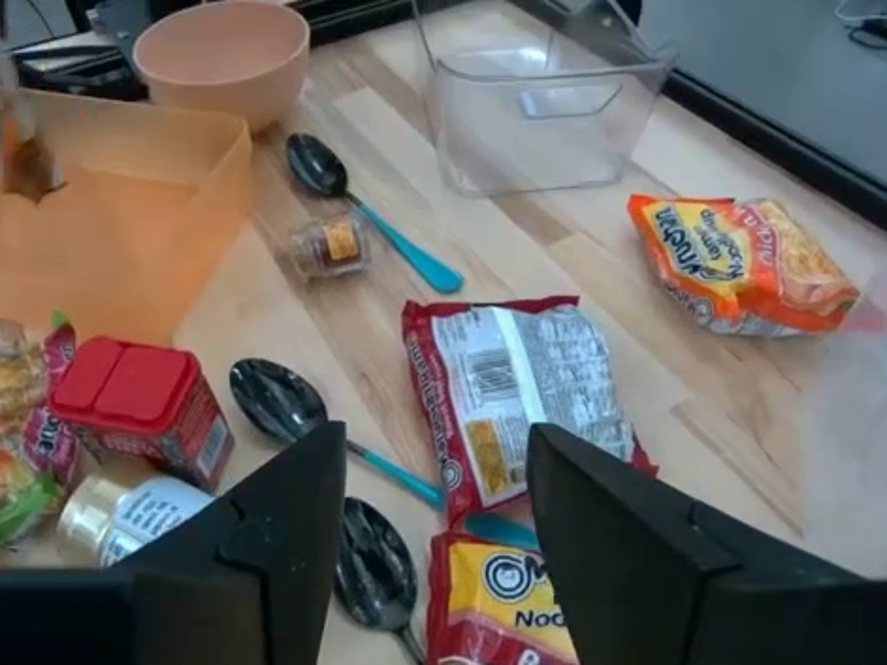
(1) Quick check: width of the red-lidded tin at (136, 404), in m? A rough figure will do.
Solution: 0.05 m
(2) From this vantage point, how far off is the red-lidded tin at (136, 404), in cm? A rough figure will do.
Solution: 28 cm
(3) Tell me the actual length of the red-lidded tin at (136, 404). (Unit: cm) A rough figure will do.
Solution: 9 cm
